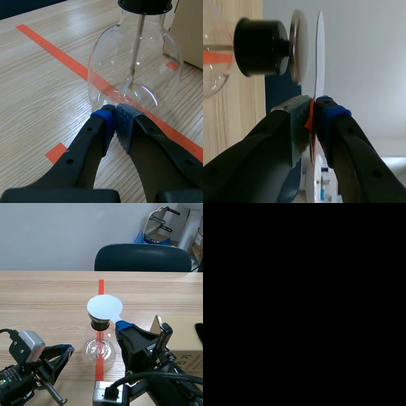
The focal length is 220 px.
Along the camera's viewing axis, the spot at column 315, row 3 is 1094 millimetres out.
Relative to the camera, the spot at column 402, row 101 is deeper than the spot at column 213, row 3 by 1562 millimetres.
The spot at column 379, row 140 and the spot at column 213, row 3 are 2755 millimetres apart.
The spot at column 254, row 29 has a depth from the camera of 144 millimetres.
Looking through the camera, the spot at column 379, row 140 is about 2774 millimetres away.
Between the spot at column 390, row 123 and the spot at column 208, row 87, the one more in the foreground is the spot at column 208, row 87.
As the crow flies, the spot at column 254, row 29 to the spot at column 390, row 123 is 2405 millimetres.
